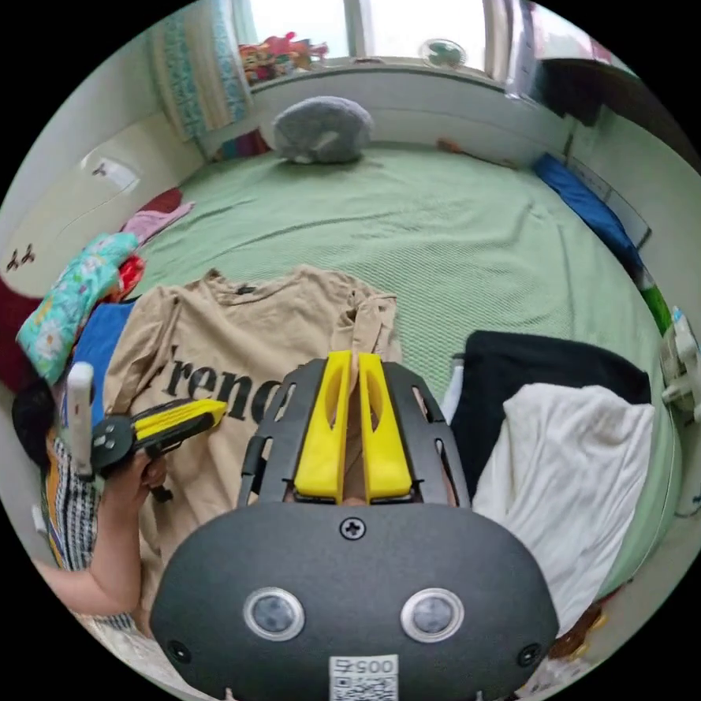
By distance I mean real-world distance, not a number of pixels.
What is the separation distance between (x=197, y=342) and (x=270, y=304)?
0.544ft

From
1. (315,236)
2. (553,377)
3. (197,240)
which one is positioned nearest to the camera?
(553,377)

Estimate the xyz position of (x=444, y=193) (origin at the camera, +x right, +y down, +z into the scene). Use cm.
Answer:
(29.5, -51.0, 56.8)

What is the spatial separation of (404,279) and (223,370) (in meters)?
0.357

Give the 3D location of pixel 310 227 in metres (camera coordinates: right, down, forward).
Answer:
(-0.104, -0.311, 0.506)

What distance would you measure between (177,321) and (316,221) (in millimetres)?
410

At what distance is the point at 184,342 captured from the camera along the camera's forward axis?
1.236ft

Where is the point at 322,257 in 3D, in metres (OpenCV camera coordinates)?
(-0.058, -0.193, 0.434)

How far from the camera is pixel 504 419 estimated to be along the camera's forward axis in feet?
0.545

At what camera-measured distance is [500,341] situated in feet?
0.721

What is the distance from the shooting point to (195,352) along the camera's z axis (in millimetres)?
365

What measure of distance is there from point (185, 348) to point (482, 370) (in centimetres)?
49.9

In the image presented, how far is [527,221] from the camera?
0.474 metres

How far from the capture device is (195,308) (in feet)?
1.269

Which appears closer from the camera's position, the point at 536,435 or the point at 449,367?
the point at 536,435

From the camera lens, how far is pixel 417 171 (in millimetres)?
676

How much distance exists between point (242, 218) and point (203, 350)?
483 mm

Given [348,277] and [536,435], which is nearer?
[536,435]

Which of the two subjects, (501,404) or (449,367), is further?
(449,367)

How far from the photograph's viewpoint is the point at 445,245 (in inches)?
16.20

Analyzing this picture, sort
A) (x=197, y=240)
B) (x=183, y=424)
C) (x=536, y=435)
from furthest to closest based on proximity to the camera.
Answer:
(x=197, y=240) → (x=183, y=424) → (x=536, y=435)

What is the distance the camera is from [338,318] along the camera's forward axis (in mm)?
353

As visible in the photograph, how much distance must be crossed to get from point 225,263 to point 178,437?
16.43 inches
